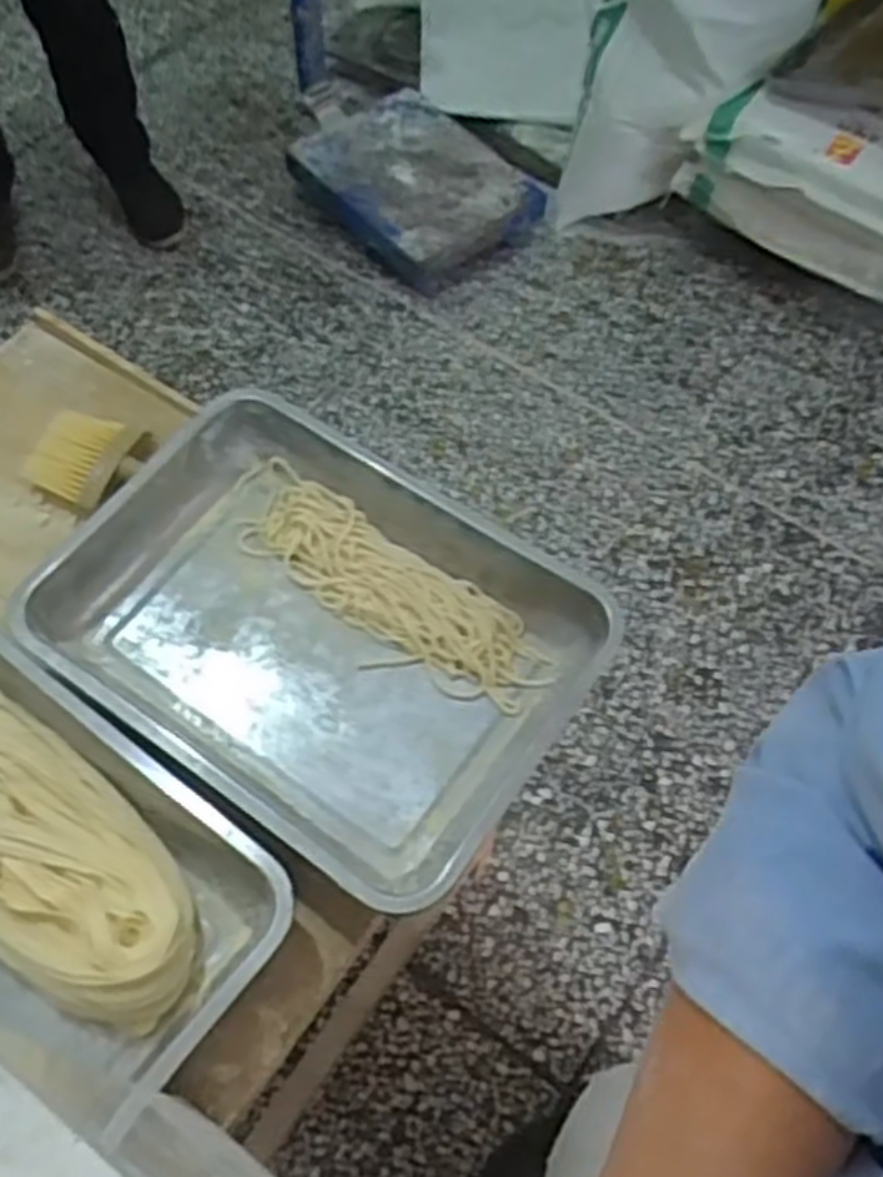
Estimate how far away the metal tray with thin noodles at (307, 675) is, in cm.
79.9
